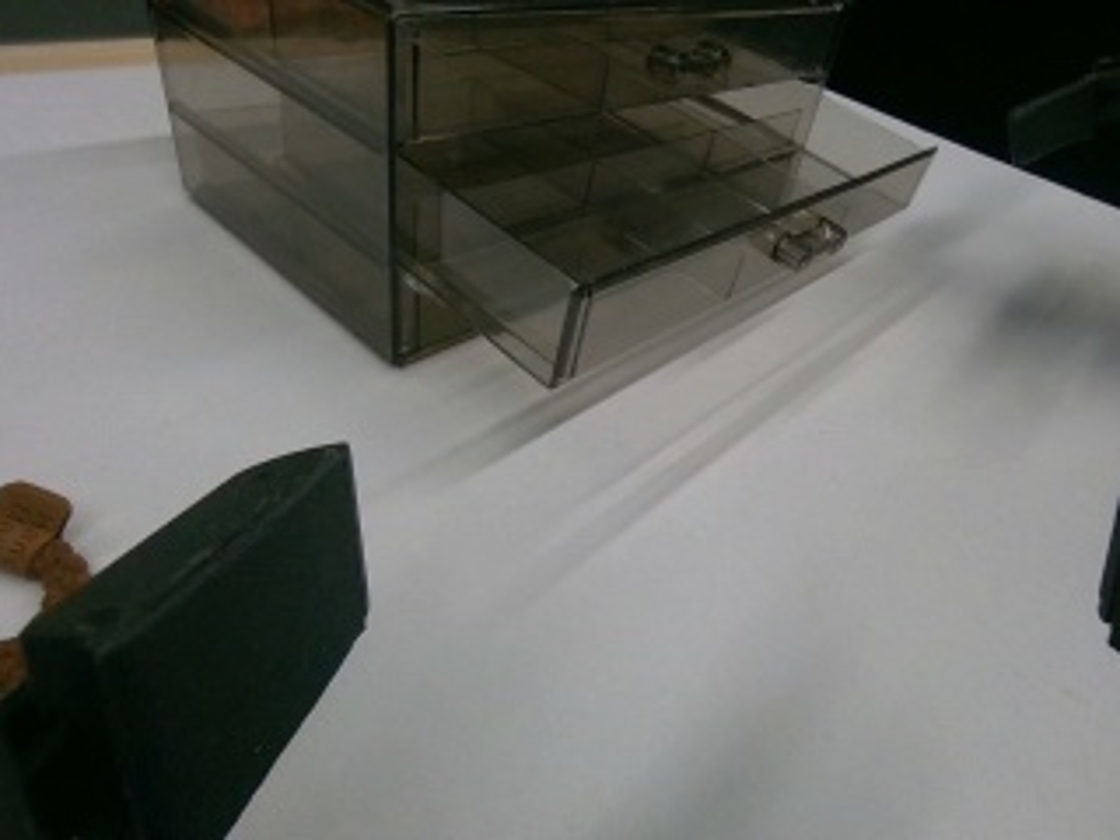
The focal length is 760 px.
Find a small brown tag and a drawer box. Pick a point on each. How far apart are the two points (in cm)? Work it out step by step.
Small brown tag: pixel (22, 523), depth ≈ 16.3 cm
Drawer box: pixel (537, 173), depth ≈ 24.2 cm
Offset in the image plane ≈ 14.1 cm
Depth offset = 24.2 - 16.3 = 7.9 cm
Total distance = sqrt(offset in the image plane^2 + depth offset^2) = sqrt(14.1^2 + 7.9^2) = 16.2 cm
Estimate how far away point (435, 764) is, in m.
0.157
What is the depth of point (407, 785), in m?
0.153
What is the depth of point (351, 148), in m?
0.207
